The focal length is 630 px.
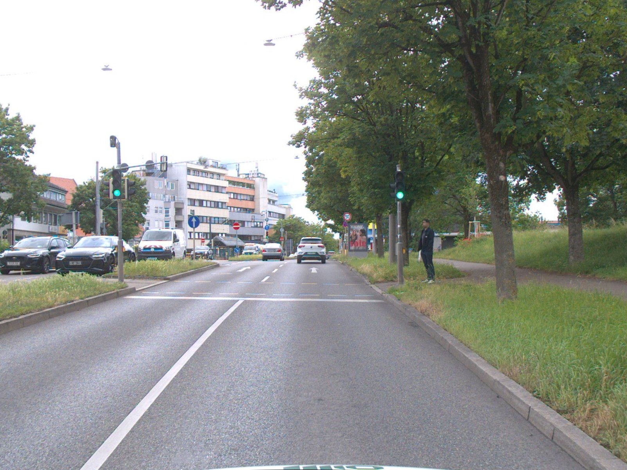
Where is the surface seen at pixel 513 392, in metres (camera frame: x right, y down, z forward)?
(1.86, 1.40, 5.93)

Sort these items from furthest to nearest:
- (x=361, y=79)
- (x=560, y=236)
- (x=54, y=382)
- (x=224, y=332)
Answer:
(x=560, y=236) → (x=361, y=79) → (x=224, y=332) → (x=54, y=382)

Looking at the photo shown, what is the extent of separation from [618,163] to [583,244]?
106 inches

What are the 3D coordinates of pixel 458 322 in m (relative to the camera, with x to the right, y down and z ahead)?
(2.02, 1.17, 8.85)

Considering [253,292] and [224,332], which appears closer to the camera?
[224,332]

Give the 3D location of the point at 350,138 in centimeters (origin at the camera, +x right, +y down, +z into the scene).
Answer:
(125, -315, 2158)

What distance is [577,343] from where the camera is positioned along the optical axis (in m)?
6.21

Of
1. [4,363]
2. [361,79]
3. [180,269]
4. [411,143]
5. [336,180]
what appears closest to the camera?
[4,363]

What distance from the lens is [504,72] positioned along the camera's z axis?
447 inches

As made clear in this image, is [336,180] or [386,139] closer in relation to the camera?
[386,139]

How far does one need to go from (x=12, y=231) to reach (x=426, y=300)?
60547mm

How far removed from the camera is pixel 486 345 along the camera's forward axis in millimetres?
7608

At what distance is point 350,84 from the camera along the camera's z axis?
44.0ft

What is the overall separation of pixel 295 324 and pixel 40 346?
158 inches

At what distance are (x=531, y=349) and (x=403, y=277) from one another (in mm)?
12123

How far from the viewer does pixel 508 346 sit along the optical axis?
714 cm

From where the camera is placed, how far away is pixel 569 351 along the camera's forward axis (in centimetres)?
607

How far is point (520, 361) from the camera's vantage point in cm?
659

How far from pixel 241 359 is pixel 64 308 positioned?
552 cm

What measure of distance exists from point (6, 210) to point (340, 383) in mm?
55820

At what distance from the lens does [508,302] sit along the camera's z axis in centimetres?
1019

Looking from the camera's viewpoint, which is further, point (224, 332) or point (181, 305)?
point (181, 305)

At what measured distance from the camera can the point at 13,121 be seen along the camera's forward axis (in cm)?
5573
